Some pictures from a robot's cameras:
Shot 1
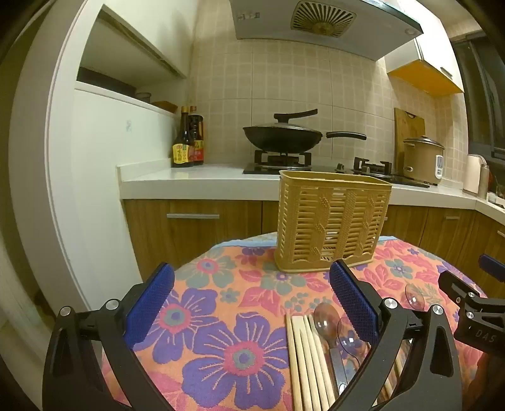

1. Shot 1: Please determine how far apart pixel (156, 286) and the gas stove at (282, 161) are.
26.6 in
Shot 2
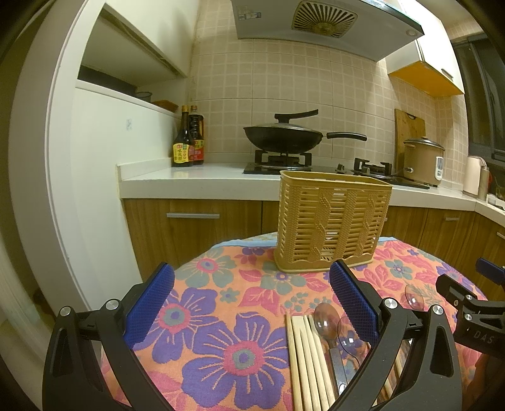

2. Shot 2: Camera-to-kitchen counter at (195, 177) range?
Depth: 18.0 in.
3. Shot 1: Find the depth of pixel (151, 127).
23.8 in or so.
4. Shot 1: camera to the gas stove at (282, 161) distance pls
It's roughly 27.7 in from the lens.
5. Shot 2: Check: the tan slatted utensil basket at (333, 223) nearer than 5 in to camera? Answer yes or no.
no
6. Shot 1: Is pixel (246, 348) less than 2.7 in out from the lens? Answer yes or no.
no
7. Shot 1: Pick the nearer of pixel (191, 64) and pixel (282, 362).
Going with pixel (282, 362).
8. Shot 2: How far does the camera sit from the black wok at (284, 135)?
Its depth is about 24.0 in.
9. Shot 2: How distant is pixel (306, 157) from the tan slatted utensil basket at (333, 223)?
I'd say 21.1 in.
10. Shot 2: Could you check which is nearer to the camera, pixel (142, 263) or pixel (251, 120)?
Going with pixel (142, 263).
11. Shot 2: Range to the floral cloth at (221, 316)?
It's 7.8 in away.
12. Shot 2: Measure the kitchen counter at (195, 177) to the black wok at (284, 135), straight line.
They're about 13.1 in apart.
